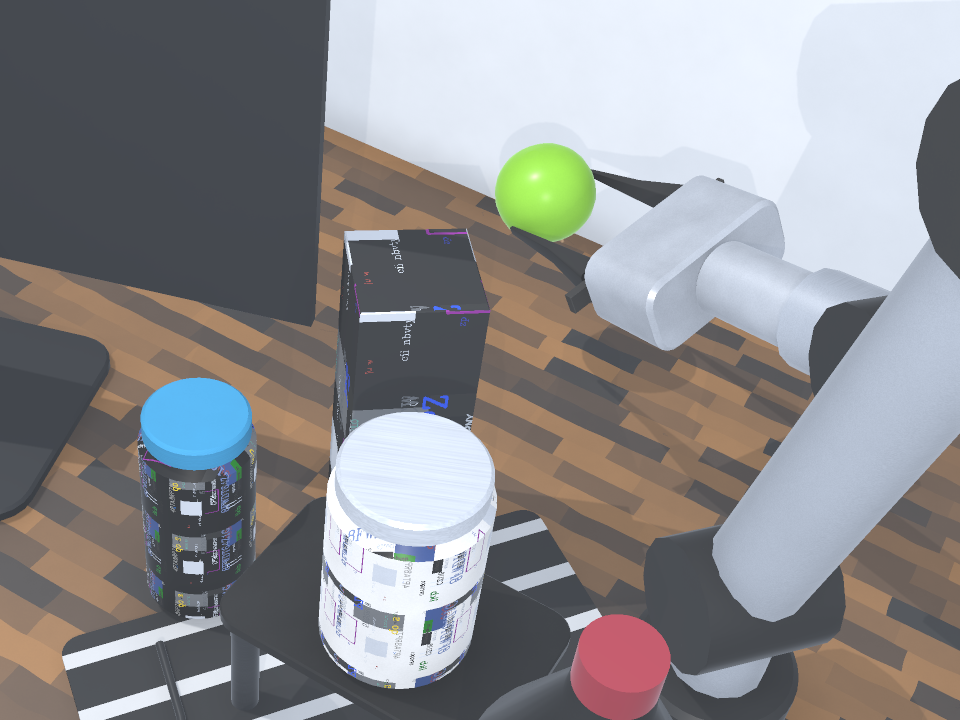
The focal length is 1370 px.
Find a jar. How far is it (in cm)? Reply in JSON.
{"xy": [197, 493], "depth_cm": 72.0}
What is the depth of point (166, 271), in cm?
77.9
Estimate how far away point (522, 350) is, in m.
1.011
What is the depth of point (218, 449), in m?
0.708
